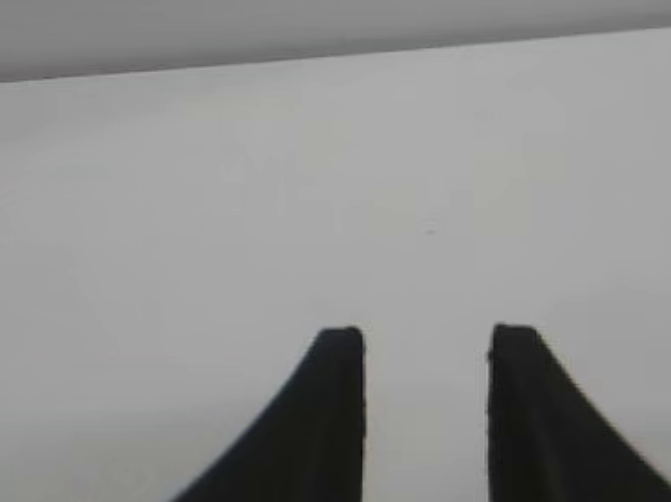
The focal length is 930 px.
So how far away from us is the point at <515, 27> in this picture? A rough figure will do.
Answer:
The camera is 41 centimeters from the point at <515, 27>.
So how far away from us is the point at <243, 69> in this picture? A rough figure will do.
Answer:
The camera is 38 centimeters from the point at <243, 69>.
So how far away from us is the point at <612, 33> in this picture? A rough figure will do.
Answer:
The camera is 39 centimeters from the point at <612, 33>.
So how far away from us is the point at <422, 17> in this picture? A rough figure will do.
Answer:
The camera is 40 centimeters from the point at <422, 17>.
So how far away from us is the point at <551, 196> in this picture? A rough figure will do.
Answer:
The camera is 32 centimeters from the point at <551, 196>.
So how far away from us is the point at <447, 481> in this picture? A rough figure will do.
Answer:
The camera is 24 centimeters from the point at <447, 481>.
